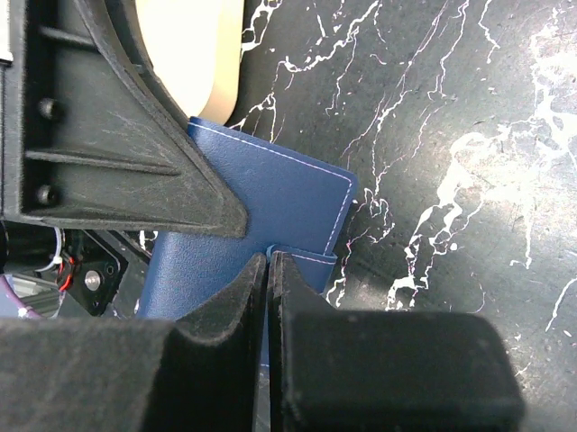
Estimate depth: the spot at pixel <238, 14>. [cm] That's 27.3 centimeters.
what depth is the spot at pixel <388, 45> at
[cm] Maybe 24.5 centimeters.
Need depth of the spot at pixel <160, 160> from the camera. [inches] Around 5.2 inches.
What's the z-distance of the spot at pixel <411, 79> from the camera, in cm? The depth is 23.9 centimeters.
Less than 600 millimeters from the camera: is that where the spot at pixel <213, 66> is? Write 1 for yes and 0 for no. 1
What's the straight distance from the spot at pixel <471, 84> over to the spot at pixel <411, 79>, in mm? About 37 millimeters apart.
